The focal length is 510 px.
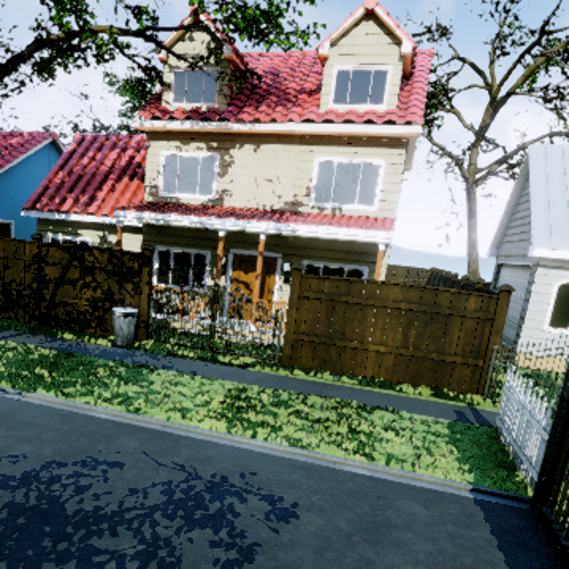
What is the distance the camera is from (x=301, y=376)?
12.0 metres

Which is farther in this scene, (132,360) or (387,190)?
(387,190)

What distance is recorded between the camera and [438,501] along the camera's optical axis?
666cm

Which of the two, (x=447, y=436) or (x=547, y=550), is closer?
(x=547, y=550)

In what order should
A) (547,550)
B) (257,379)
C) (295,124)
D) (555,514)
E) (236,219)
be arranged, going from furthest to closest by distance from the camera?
(295,124) → (236,219) → (257,379) → (555,514) → (547,550)

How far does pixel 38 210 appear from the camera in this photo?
1864 centimetres

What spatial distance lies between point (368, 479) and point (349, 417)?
88.2 inches

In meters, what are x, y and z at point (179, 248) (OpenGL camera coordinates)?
(-3.55, 1.16, -17.01)

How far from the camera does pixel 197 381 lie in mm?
10534

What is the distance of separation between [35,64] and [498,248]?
17283mm

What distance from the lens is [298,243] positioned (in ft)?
53.4

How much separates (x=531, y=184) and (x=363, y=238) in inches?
242

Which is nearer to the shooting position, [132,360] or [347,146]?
[132,360]

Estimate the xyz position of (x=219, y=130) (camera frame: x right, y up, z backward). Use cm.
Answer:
(-210, 459, -1635)

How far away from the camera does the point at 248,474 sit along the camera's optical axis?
660 centimetres

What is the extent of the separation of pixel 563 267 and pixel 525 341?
221 cm

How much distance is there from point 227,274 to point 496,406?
8845mm

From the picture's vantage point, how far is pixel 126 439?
23.6 ft

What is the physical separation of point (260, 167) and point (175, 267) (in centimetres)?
421

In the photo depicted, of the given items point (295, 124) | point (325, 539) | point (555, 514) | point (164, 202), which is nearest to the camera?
point (325, 539)

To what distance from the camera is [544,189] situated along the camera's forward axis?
54.7ft

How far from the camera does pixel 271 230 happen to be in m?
14.4

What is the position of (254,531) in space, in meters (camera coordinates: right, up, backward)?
(-0.32, -2.70, -5.21)
